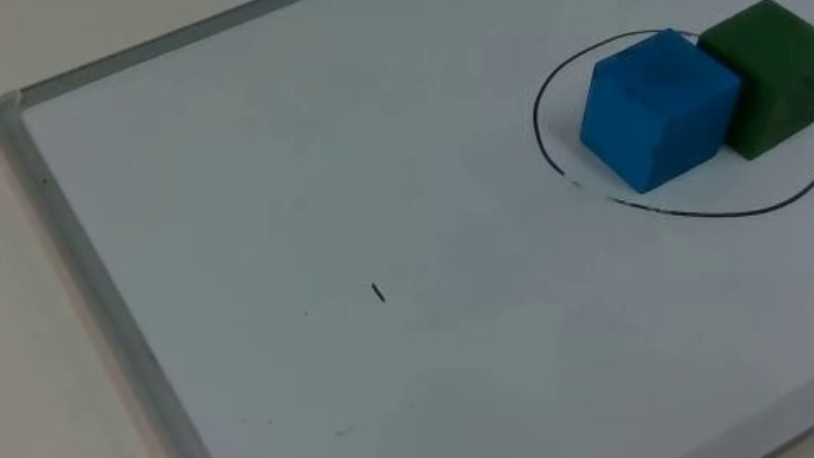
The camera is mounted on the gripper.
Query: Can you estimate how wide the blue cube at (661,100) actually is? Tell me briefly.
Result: 7.5 cm, roughly.
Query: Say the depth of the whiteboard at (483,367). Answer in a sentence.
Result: The camera is 45.6 cm from the whiteboard at (483,367).
